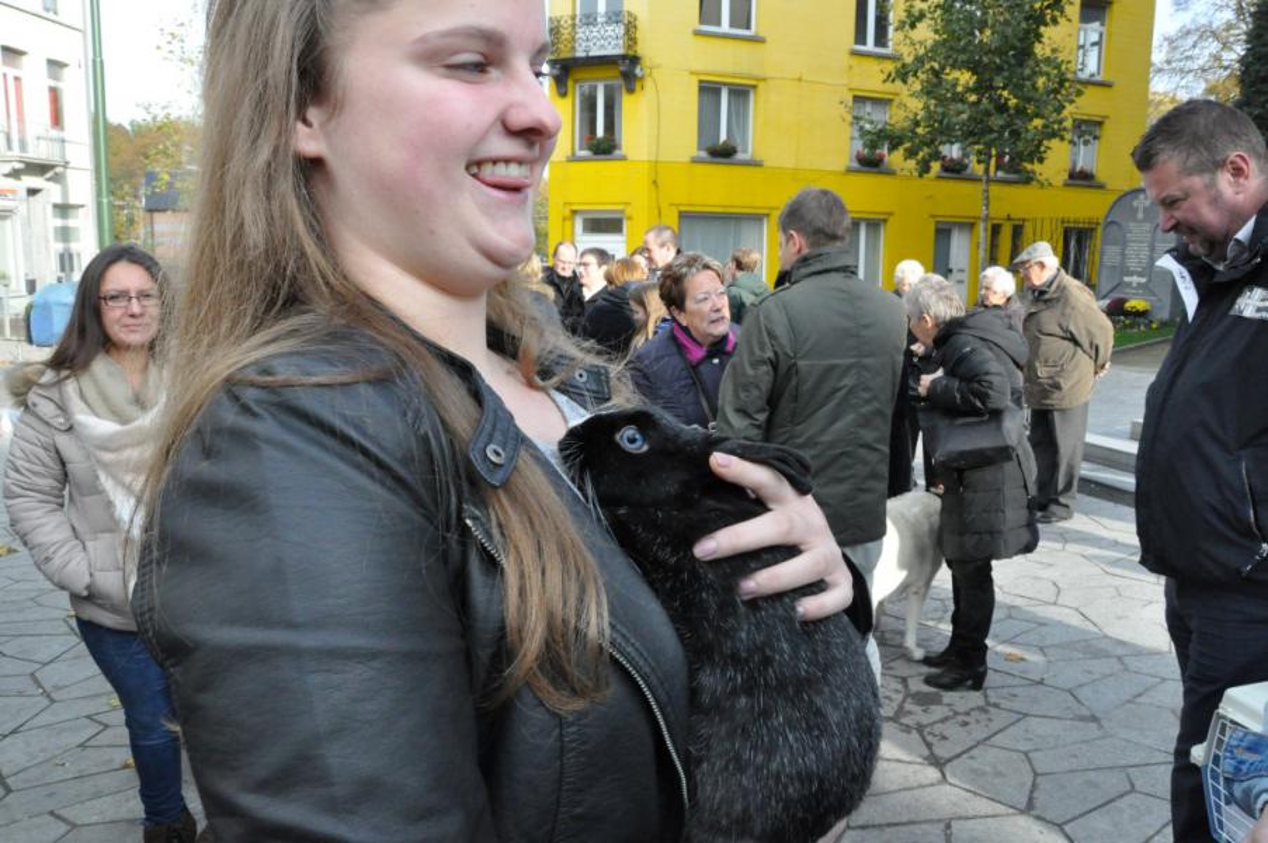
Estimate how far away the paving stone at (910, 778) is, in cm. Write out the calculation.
Edge pixels: (870, 788), (941, 778)
Physical size ≈ 29.6 cm
Apparent size = √((941 - 870)² + (788 - 778)²) = 72 px
Focal length ≈ 960 px
Distance = focal length × physical size / apparent size = 960 × 29.6 / 72 = 394.7 cm
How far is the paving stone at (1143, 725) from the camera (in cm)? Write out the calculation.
Edge pixels: (1108, 728), (1177, 728)
Physical size ≈ 31.5 cm
Apparent size = 1177 - 1108 = 69 px
Distance = focal length × physical size / apparent size = 960 × 31.5 / 69 = 438.3 cm
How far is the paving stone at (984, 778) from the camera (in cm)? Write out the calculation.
Edge pixels: (945, 764), (1029, 800)
Physical size ≈ 37.9 cm
Apparent size = √((1029 - 945)² + (800 - 764)²) = 91 px
Distance = focal length × physical size / apparent size = 960 × 37.9 / 91 = 399.8 cm
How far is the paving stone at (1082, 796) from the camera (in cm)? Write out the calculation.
Edge pixels: (1035, 801), (1131, 788)
Physical size ≈ 38.4 cm
Apparent size = √((1131 - 1035)² + (801 - 788)²) = 97 px
Distance = focal length × physical size / apparent size = 960 × 38.4 / 97 = 380.0 cm
